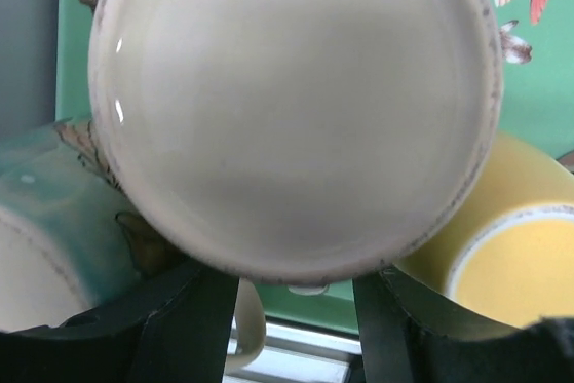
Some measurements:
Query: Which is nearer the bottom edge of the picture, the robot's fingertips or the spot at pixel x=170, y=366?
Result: The spot at pixel x=170, y=366.
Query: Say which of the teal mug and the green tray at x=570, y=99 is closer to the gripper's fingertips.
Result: The teal mug.
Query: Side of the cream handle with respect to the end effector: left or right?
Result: Left.
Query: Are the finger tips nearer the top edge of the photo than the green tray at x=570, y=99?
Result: No.
